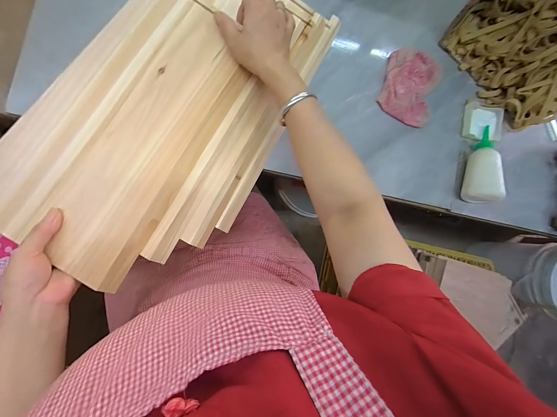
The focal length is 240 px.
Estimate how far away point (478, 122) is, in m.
0.485
